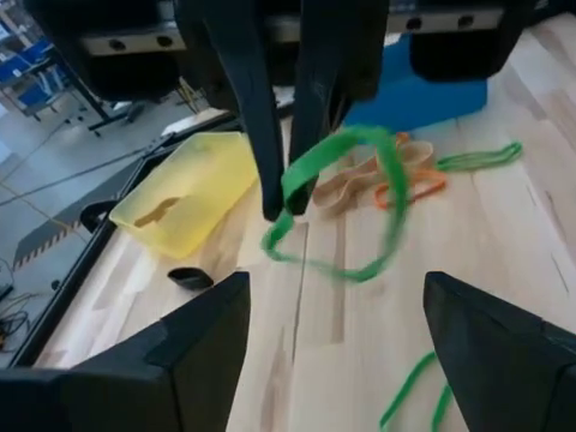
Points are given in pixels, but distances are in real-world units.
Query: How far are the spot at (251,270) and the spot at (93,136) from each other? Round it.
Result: around 499 cm
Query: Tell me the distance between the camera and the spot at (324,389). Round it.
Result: around 29 cm
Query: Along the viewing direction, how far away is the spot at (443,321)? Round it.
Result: around 9 cm
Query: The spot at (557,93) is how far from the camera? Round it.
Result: around 41 cm
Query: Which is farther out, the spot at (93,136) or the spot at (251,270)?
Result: the spot at (93,136)
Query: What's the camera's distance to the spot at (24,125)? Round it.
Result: around 513 cm
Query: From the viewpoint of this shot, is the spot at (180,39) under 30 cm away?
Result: yes
